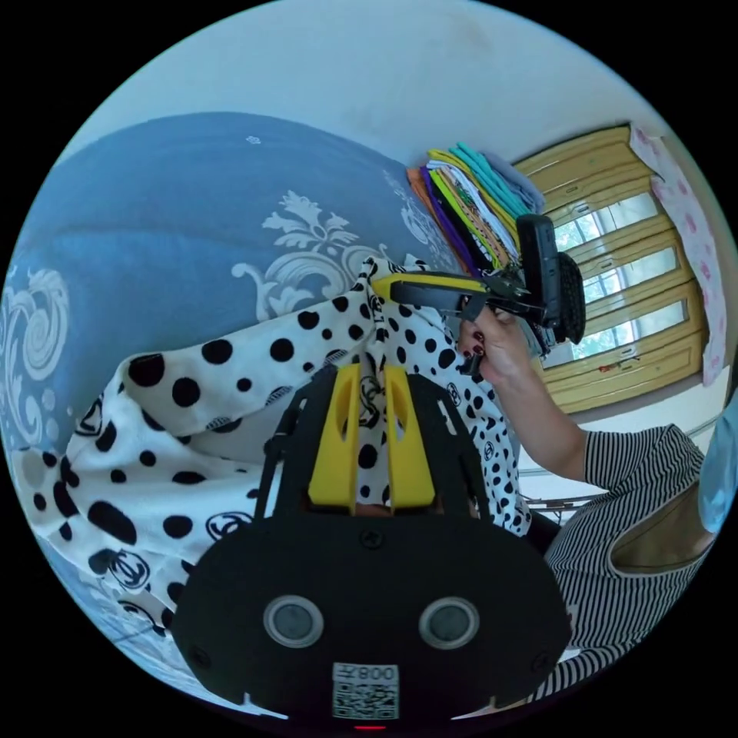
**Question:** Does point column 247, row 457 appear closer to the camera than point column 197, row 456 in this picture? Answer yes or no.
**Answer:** No.

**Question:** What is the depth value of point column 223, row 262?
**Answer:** Approximately 21.1 centimeters.

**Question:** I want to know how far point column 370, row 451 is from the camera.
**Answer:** Approximately 28.0 centimeters.

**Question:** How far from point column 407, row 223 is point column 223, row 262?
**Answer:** Approximately 60.1 centimeters.

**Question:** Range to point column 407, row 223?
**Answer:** Approximately 59.0 centimeters.

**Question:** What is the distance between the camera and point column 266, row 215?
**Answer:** Approximately 26.2 centimeters.

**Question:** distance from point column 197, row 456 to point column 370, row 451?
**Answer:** Approximately 20.7 centimeters.

